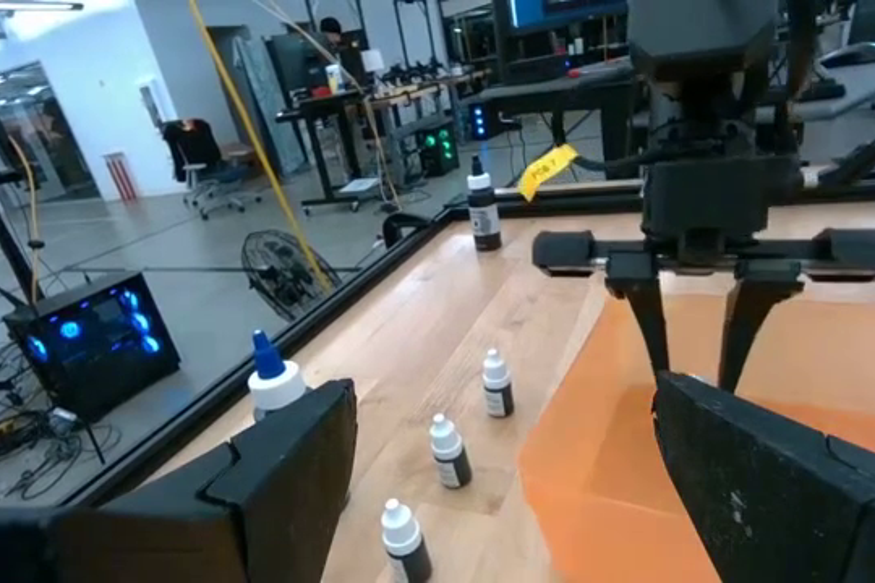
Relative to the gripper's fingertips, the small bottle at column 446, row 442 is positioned 15 mm to the left, 125 mm down and 156 mm forward.
